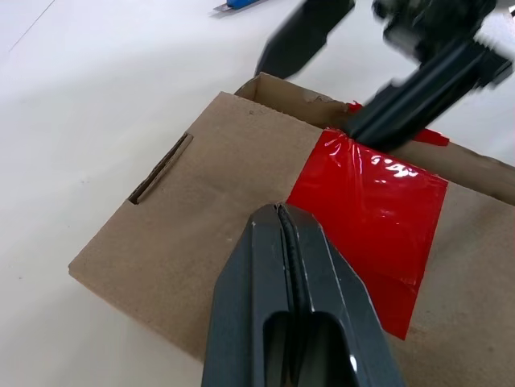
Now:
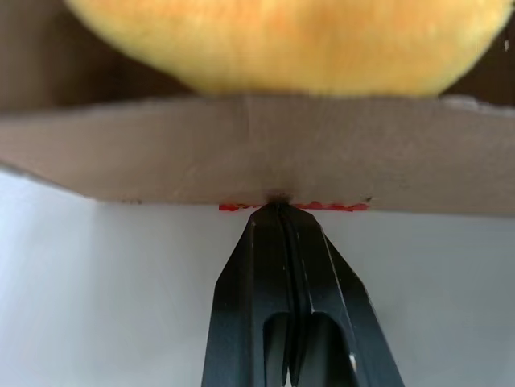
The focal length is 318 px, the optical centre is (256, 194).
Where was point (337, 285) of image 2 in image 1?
on the gripper
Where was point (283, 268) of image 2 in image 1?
on the gripper
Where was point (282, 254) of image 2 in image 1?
on the gripper
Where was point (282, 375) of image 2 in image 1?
on the gripper
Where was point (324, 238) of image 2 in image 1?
on the gripper
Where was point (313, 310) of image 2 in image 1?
on the gripper
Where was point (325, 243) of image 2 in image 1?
on the gripper
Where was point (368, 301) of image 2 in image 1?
on the gripper
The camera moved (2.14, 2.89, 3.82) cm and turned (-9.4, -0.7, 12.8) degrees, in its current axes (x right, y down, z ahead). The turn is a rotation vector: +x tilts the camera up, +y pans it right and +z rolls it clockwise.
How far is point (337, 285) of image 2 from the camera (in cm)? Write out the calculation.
Match in image 1: it moves with the camera, so can't triangulate
Depth ≈ 6.2 cm
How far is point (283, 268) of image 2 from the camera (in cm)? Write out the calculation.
Match in image 1: it moves with the camera, so can't triangulate
Depth ≈ 6.4 cm
